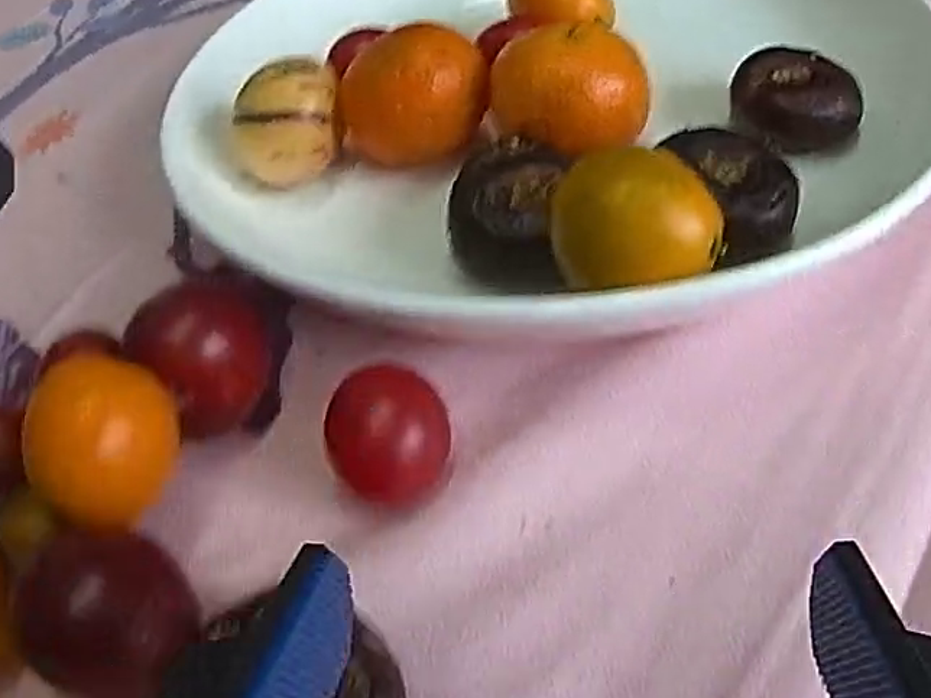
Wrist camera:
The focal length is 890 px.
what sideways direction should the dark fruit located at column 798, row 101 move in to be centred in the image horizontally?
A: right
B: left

B: left

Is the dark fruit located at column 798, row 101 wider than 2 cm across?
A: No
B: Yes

B: Yes

